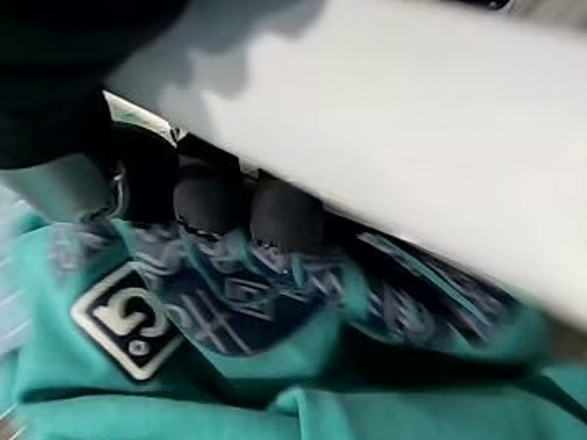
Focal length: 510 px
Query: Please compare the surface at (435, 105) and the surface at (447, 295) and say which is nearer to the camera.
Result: The surface at (435, 105).
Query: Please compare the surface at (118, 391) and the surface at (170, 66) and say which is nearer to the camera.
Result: The surface at (170, 66).
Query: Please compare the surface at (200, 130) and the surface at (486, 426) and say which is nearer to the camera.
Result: The surface at (200, 130).
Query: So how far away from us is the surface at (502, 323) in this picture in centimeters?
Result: 10.4 centimeters.
